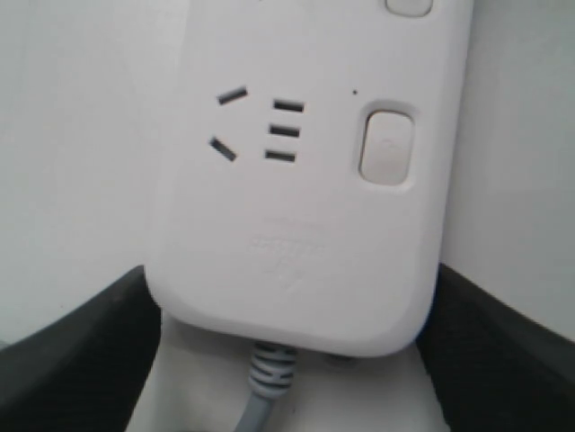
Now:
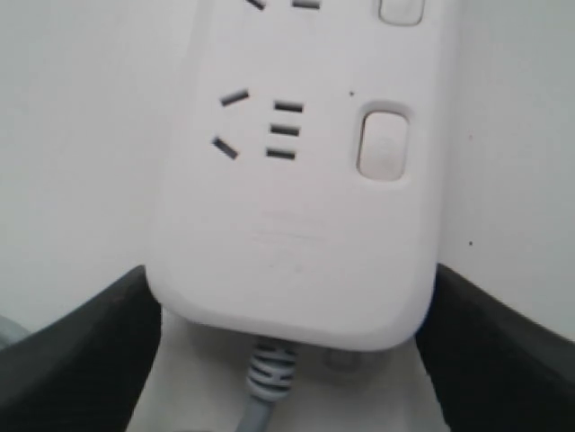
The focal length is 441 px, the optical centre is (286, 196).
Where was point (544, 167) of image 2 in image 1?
[495, 83]
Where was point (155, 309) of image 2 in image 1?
on the gripper
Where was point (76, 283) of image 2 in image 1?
[38, 284]
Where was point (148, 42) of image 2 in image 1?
[67, 25]
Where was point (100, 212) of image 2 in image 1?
[48, 209]
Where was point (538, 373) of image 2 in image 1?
on the gripper
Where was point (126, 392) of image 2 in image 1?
on the gripper
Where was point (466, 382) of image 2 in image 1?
on the gripper
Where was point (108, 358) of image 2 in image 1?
on the gripper
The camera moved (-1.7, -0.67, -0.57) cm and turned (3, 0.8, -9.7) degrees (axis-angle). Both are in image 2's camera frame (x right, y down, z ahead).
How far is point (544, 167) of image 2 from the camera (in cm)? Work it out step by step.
Same point in image 1: (495, 83)
Lens distortion: small
Corrected for the turn = (495, 83) rotated by (-3, -0.8, 9.7) degrees = (499, 143)
Parallax in x = 499 - 544 = -45 px
Pixels from centre = 499 - 286 = 213 px
Depth = (focal length * move right - pixels from centre * move ahead) / parallax = (441 * (-1.7) - 213 * (-0.57)) / (-45) = (-749.7 - (-121.41)) / (-45) = -628.29 / (-45) = 14.0 cm
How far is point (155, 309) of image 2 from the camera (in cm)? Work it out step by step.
Same point in image 1: it moves with the camera, so can't triangulate
Estimated depth: about 9.1 cm
